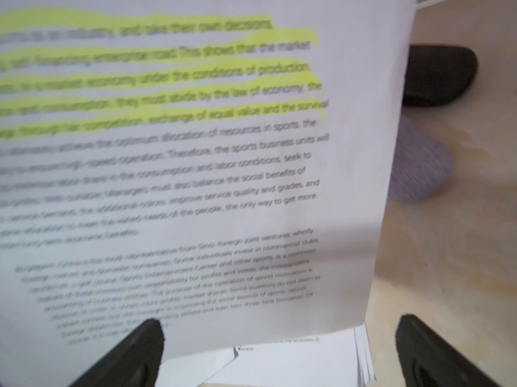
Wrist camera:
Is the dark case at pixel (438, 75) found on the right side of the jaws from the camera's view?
Yes.
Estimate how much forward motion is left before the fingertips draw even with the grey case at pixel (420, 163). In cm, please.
About 15.3 cm.
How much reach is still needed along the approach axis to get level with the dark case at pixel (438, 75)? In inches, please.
About 8.8 in.
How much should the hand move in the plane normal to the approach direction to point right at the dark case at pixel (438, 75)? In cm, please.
Right 16.8 cm / up 8.2 cm.
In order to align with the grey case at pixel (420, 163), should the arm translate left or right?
Right.
